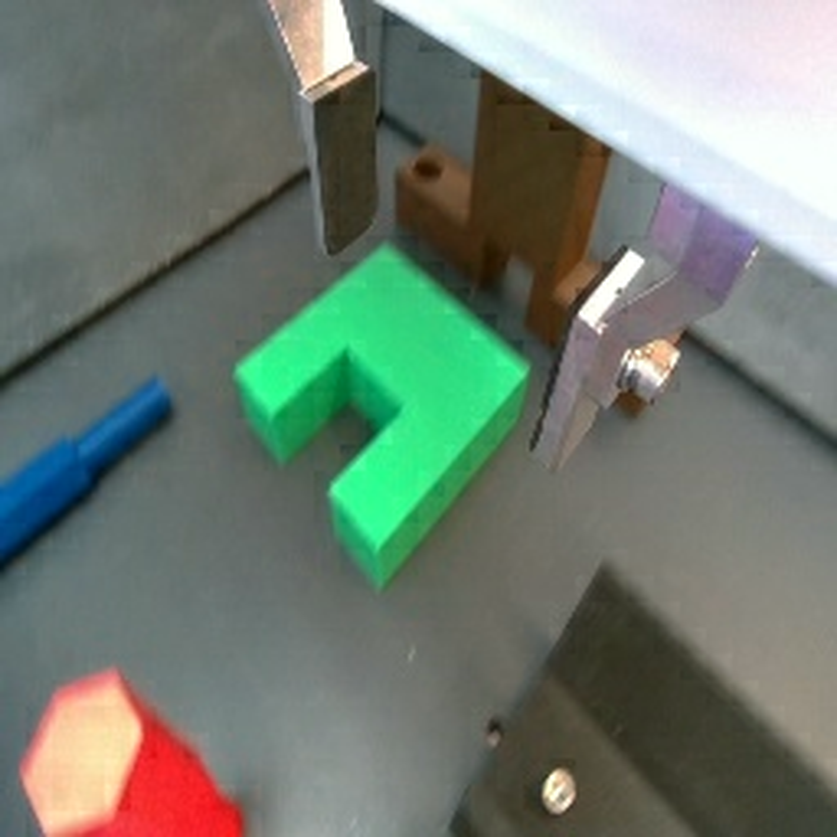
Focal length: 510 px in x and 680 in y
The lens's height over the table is 21.2cm.
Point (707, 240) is 15.6cm above the table.
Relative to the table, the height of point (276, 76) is 4.3cm.
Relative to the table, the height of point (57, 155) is 5.5cm.
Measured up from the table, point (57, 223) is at 3.7cm.
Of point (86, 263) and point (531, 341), point (86, 263) is higher.
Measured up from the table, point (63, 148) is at 5.6cm.
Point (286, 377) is 2.9cm above the table.
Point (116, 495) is 0.0cm above the table.
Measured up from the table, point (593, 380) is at 12.5cm.
